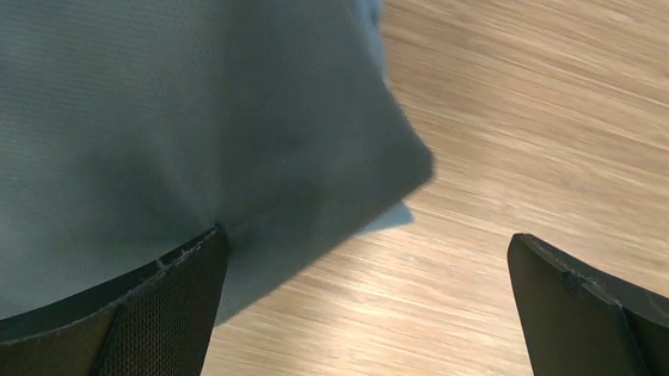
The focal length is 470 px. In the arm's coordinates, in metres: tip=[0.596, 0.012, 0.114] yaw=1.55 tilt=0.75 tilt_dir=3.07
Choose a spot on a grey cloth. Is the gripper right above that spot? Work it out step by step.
Grey cloth: at (192, 85)
Where the gripper would land: (364, 195)
Gap right in the picture ≈ -0.050 m
Gap up in the picture ≈ 0.047 m
Picture right, in the arm's axes = (cos(yaw), sin(yaw)) = (cos(1.55), sin(1.55)) = (0.021, 1.000)
Picture up, in the arm's axes = (-sin(yaw), cos(yaw)) = (-1.000, 0.021)
Move = gap right × picture right + gap up × picture up = -0.050 × (0.021, 1.000) + 0.047 × (-1.000, 0.021) = (-0.048, -0.049) m
Target = tip + move = (0.596, 0.012) + (-0.048, -0.049) = (0.548, -0.037) m
Length of the move = √((-0.048)² + (-0.049)²) = 0.069 m
Lined up (within 0.02 m)? 0.069 ≥ 0.02, so no
